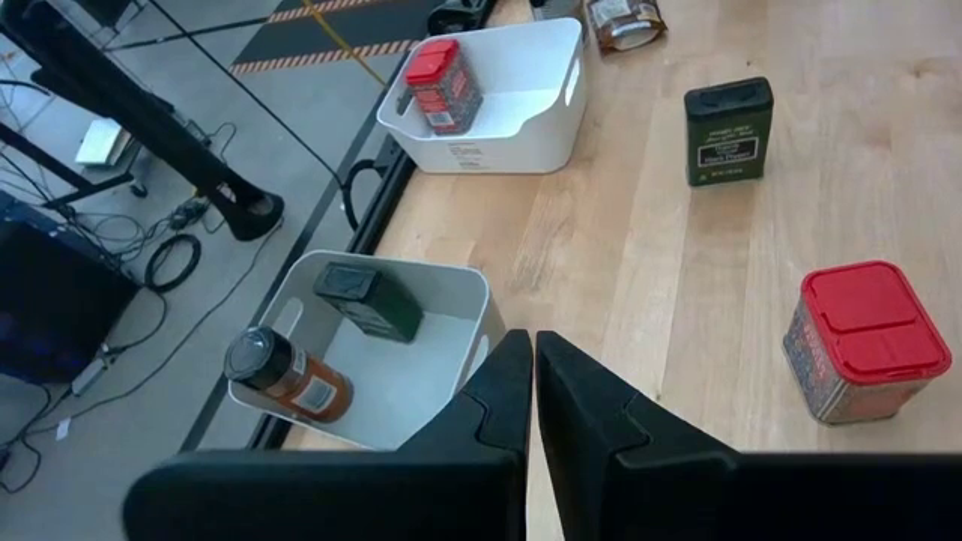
please estimate depth for the orange jar at pixel 268,365
[inches] -> 13.5
Judging by the image, how wide do you think the orange jar at pixel 268,365 is (inches)? -> 1.6
Teleop here, how wide is the green tin at pixel 726,107 so I can set the jaws (inches)? -> 2.3
What's the overall length of the orange jar at pixel 268,365 (inches)? -> 4.3
In three-dimensional space, how far apart are the green tin at pixel 726,107 and the orange jar at pixel 268,365 (inches)? -> 14.8
